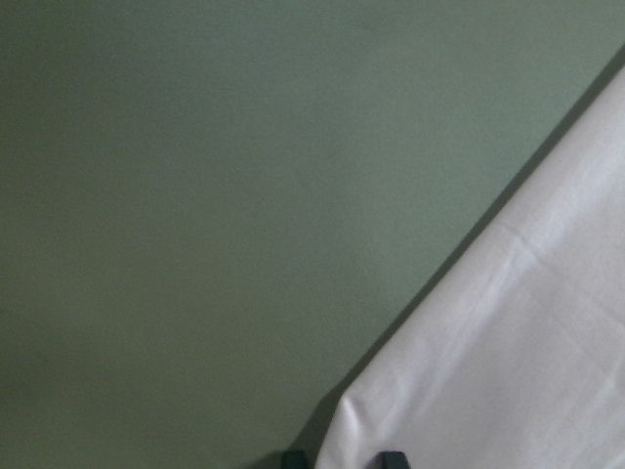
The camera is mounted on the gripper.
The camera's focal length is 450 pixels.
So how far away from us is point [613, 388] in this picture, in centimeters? 15.8cm.
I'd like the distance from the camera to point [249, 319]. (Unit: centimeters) 15.8cm.
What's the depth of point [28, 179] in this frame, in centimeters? 16.2cm.
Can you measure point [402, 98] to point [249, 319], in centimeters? 9.9cm.
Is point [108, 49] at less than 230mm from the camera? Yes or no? Yes.
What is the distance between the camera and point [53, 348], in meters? 0.154m.
